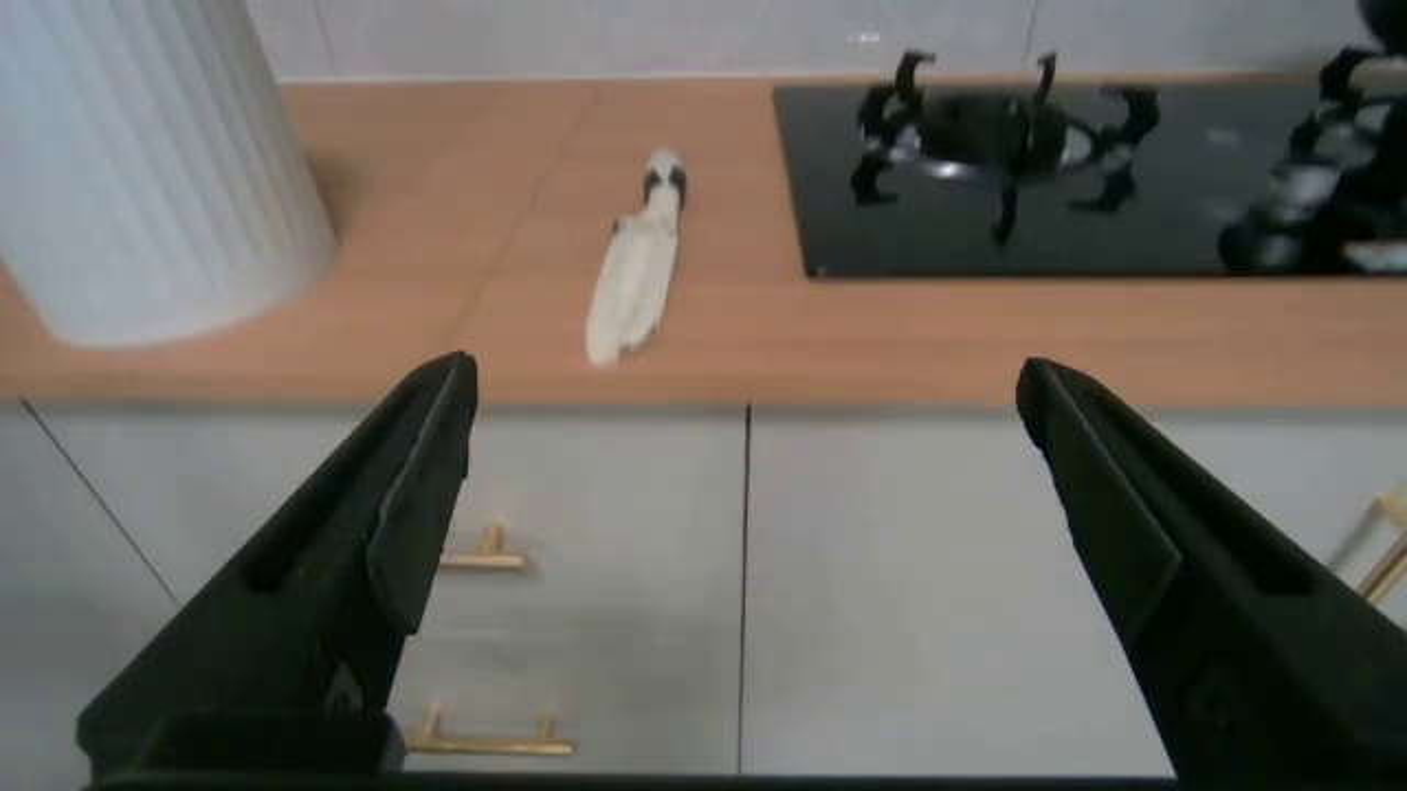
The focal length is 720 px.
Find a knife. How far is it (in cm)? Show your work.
Location: (638, 260)
Edges: (606, 250), (674, 270)
Span in the image = √((674 - 606)² + (270 - 250)²) = 71 px
Real span ≈ 4.2 cm
Distance = focal length × real span / span in the image = 720 × 4.2 / 71 = 42.6 cm
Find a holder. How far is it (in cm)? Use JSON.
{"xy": [143, 163], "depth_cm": 34.1}
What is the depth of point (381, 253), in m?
0.44
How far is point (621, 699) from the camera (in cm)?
63.5
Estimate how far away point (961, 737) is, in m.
0.70
